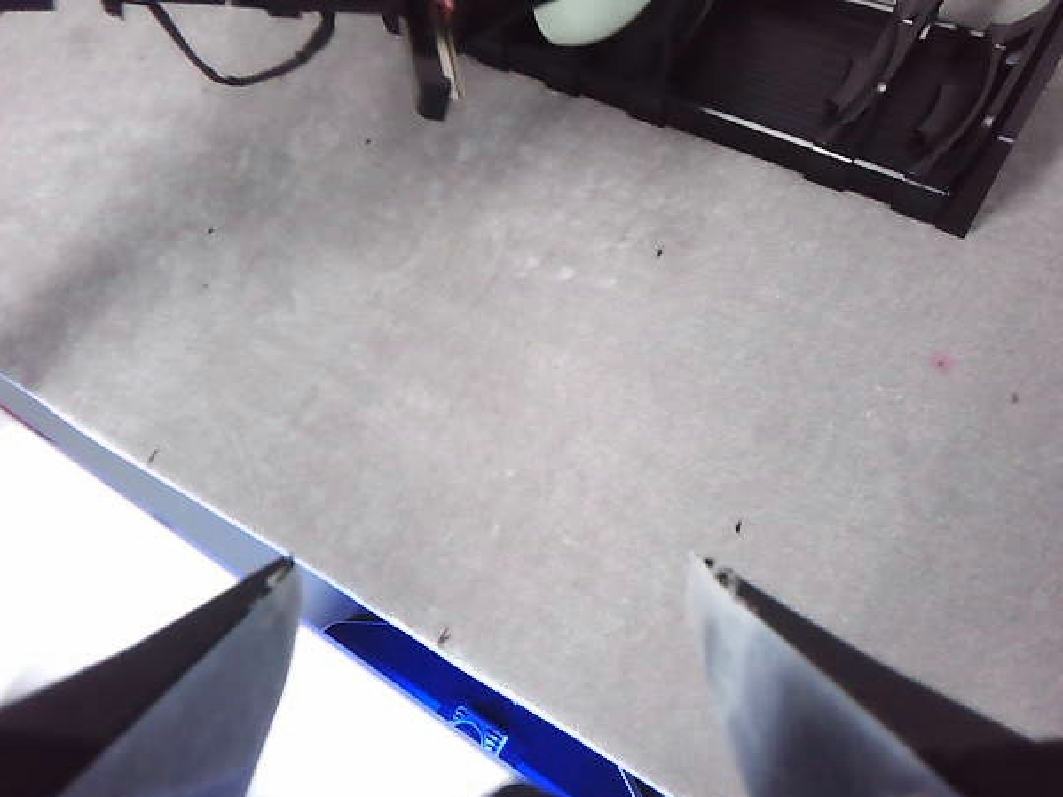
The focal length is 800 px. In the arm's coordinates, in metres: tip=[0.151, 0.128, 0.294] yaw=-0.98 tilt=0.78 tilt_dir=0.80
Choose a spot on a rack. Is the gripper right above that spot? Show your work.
Rack: at (815, 107)
Where the gripper would land: (620, 693)
Gap right in the image: about 0.127 m
Gap up in the image: about 0.320 m
Image right, in the arm's axes = (cos(yaw), sin(yaw)) = (cos(-0.98), sin(-0.98)) = (0.557, -0.830)
Image up, in the arm's axes = (-sin(yaw), cos(yaw)) = (0.830, 0.557)
Move = gap right * image right + gap up * image up = 0.127 * (0.557, -0.830) + 0.320 * (0.830, 0.557) = (0.336, 0.073) m
New position = tip + move = (0.151, 0.128) + (0.336, 0.073) = (0.487, 0.201) m
Distance to move = sqrt(0.336^2 + 0.073^2) = 0.344 m
Lined up (within 0.02 m)? 0.344 >= 0.02, so no
